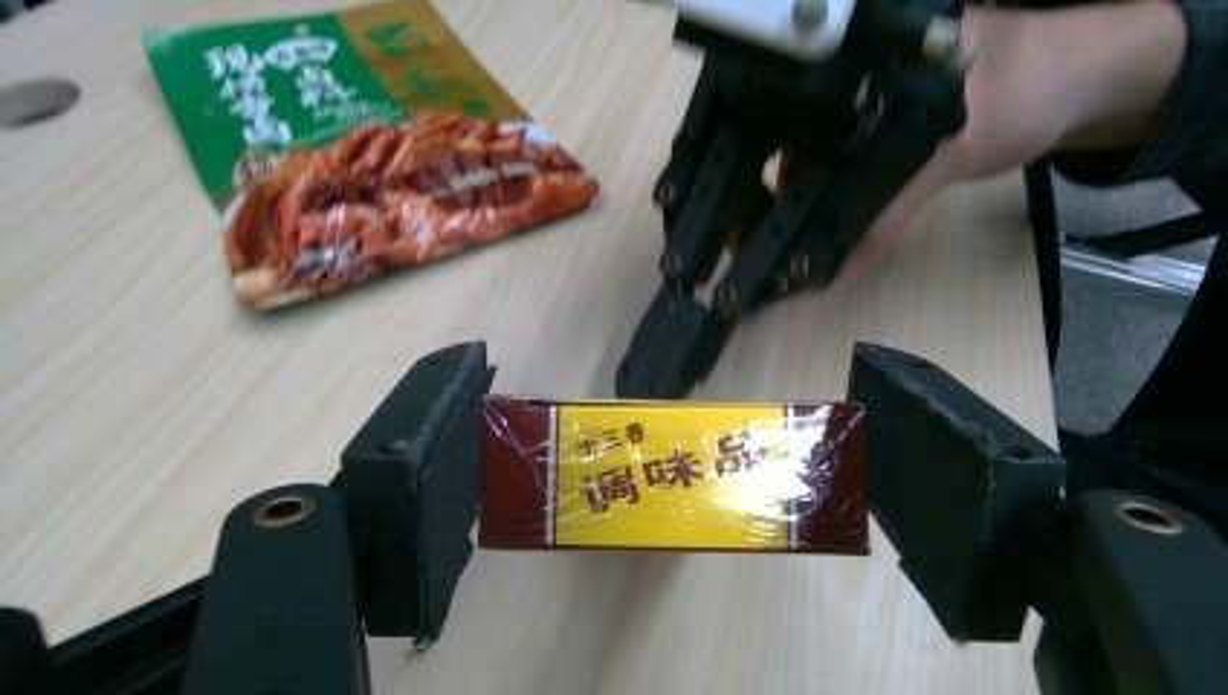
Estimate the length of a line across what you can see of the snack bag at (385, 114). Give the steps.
Actual size ≈ 15.8 cm
Endpoints: (200, 176), (494, 78)
Apparent size = √((494 - 200)² + (176 - 78)²) = 310 px
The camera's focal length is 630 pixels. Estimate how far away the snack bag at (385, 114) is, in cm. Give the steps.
Depth = focal length × actual size / apparent size = 630 × 15.8 / 310 = 32.1 cm
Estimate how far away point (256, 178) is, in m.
0.286
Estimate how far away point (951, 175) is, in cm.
19.2
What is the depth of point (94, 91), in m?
0.338
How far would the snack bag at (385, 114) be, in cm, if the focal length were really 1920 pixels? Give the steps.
Depth = focal length × actual size / apparent size = 1920 × 15.8 / 310 = 97.9 cm
